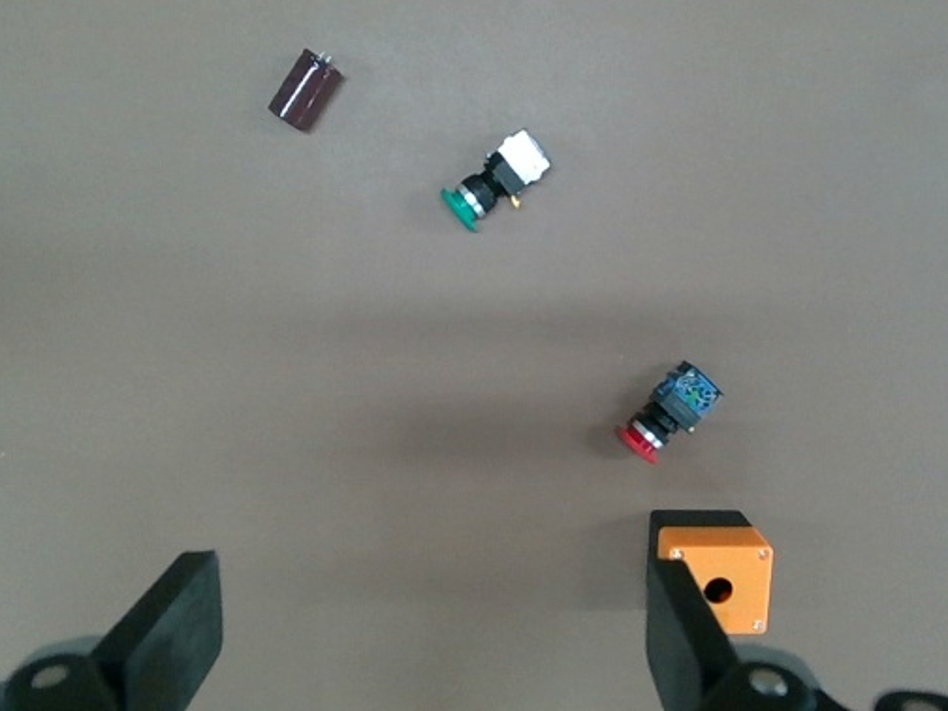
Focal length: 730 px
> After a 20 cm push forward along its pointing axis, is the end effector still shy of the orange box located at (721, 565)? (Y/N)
Y.
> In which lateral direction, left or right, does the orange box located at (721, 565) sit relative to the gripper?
right
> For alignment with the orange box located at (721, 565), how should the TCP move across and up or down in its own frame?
Right by 18.7 cm, then down by 17.4 cm.
